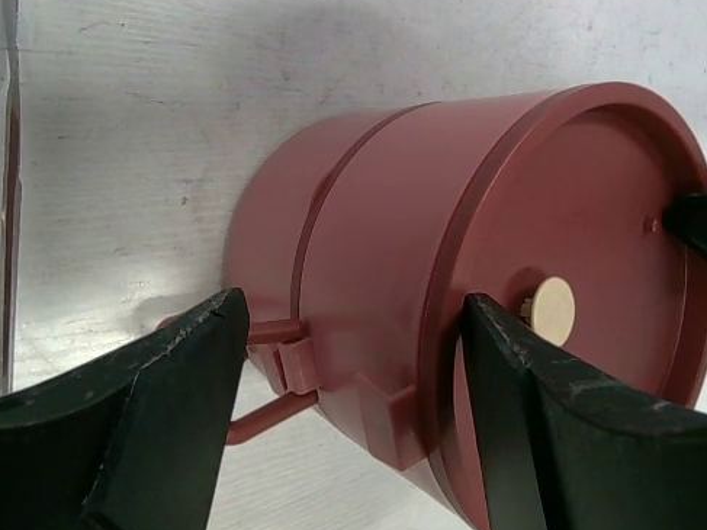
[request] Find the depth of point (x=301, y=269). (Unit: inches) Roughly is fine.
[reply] Somewhere near 7 in.
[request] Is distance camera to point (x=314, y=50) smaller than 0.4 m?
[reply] yep
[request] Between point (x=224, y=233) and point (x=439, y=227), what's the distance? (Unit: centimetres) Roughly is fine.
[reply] Looks like 13 cm.
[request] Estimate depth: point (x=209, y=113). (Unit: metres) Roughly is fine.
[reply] Depth: 0.23 m.
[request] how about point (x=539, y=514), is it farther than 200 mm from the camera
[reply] nope
